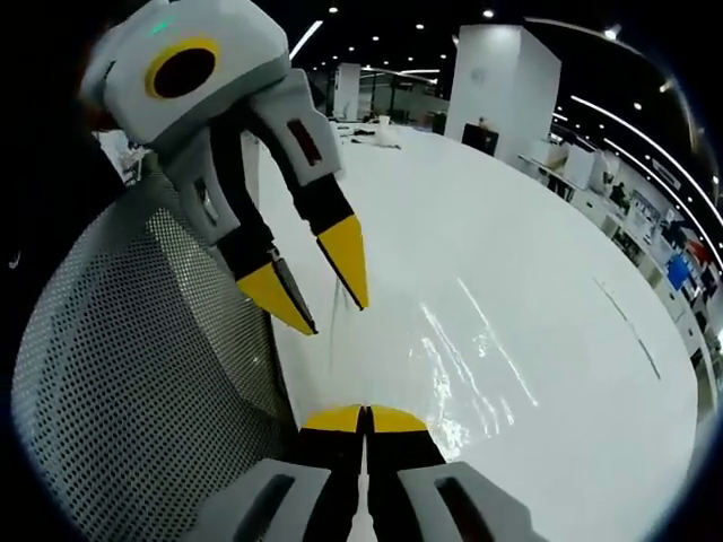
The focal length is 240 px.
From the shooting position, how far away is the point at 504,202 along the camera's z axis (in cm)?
50.9

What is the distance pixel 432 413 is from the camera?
163 millimetres

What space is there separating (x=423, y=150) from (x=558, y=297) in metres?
0.779

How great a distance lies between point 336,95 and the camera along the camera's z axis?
434.7 cm

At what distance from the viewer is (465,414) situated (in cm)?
16.1

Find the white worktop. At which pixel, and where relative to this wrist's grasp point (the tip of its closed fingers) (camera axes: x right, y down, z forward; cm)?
[531, 305], offset (20.9, -3.3, 12.7)

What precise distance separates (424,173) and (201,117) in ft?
1.978

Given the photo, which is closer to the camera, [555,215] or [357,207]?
[357,207]

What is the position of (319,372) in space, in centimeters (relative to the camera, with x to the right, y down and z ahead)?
(-3.5, 6.7, 18.2)

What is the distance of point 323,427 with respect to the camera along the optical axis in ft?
0.254

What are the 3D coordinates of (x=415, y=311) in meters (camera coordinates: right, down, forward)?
(0.053, 0.023, 0.235)

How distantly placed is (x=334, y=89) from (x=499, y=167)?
544.2 cm

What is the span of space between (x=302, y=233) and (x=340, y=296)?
0.419 feet

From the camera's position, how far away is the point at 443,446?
0.143 metres

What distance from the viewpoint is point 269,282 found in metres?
0.108

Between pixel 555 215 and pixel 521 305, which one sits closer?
pixel 521 305

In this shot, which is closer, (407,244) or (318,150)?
(318,150)

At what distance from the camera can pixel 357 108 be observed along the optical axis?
457.8 centimetres
